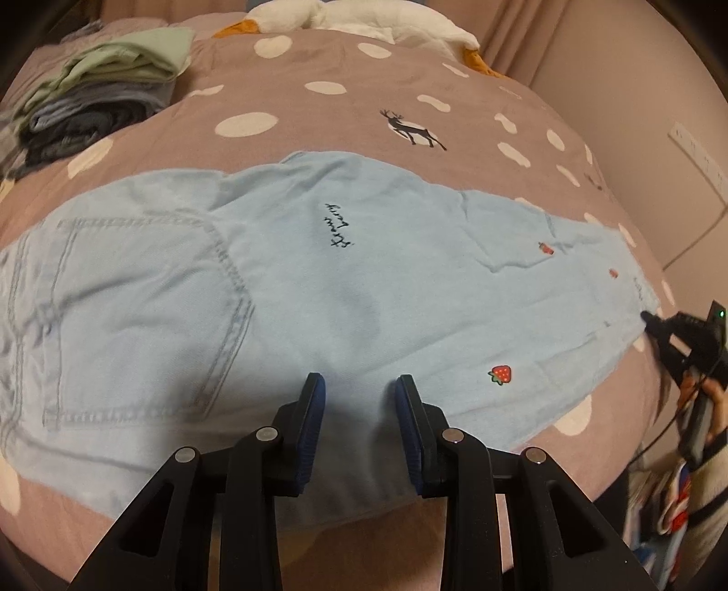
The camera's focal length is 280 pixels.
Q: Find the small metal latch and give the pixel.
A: not visible
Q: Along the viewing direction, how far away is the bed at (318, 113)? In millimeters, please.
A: about 266 millimetres
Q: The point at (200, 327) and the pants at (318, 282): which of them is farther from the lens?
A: the pants at (318, 282)
